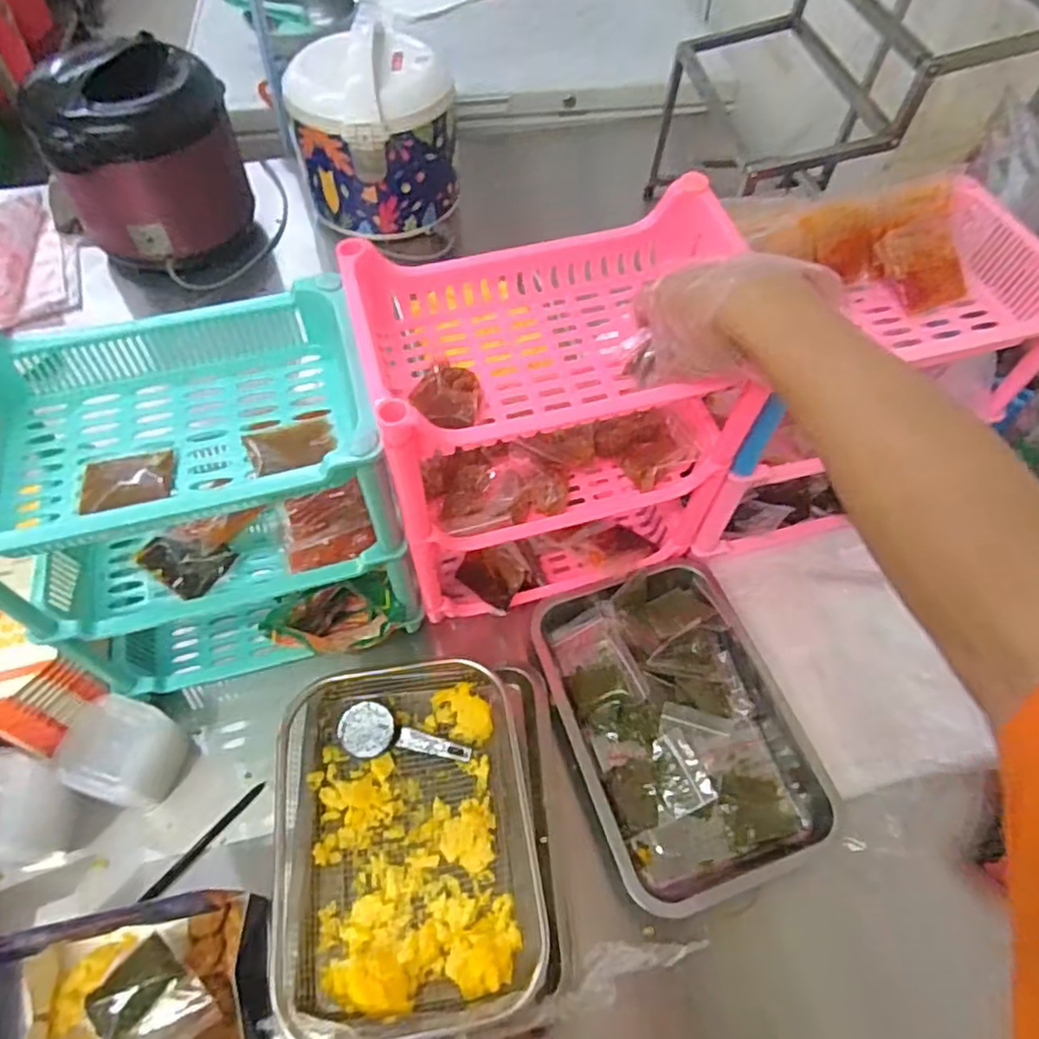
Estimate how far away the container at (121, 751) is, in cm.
63.0
